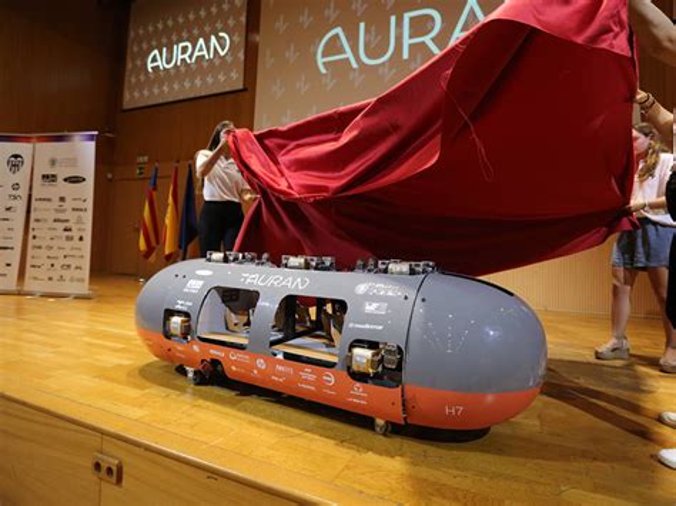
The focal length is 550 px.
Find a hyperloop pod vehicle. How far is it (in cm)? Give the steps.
Location: (350, 335)
Edges: (139, 304), (544, 364)
Size in pixels = sqrt((544 - 139)**2 + (364 - 304)**2) = 409 px
True size ~ 213.1 cm
Distance = focal length * true size / size in pixels = 550 * 213.1 / 409 = 286.6 cm
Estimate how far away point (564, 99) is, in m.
2.63
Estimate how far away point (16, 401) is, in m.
3.12
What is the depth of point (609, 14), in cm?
233.4
